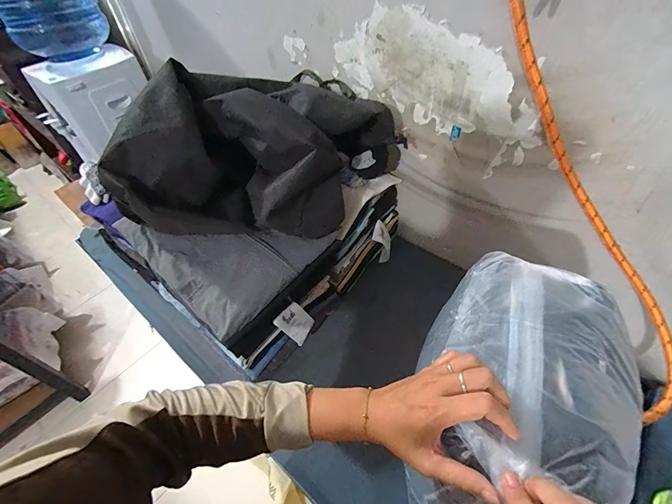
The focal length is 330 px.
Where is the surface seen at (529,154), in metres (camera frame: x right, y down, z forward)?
(0.340, -0.171, 0.575)

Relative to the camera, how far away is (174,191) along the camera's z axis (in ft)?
1.765

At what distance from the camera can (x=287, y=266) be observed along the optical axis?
0.575 m

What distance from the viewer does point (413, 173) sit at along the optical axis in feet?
2.554

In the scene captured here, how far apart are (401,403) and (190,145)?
0.487m

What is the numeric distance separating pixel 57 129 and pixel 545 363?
1.520 meters

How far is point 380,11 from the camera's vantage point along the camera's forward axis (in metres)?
0.596

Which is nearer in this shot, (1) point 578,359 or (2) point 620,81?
(1) point 578,359

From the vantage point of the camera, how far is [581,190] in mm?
514

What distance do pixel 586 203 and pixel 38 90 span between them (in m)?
1.483

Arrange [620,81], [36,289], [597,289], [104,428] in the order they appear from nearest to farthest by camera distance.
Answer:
[104,428] < [597,289] < [620,81] < [36,289]

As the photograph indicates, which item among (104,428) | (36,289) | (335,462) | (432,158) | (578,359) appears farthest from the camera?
(36,289)

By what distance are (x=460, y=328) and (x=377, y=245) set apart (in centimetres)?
52.5

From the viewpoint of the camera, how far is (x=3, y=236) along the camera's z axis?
6.443 ft

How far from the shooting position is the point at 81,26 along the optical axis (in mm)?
1012

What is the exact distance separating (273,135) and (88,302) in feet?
7.140

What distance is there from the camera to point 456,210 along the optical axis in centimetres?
77.7

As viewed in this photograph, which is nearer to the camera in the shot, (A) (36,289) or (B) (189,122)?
(B) (189,122)

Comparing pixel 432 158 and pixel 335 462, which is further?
pixel 432 158

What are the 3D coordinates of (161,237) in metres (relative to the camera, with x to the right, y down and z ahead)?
(-0.322, -0.027, 0.605)

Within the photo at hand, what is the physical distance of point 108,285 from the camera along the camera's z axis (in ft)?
7.105

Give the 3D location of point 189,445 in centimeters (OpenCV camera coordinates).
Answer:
(-13.8, 18.2, 30.8)

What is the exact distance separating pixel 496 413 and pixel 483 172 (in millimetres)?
515
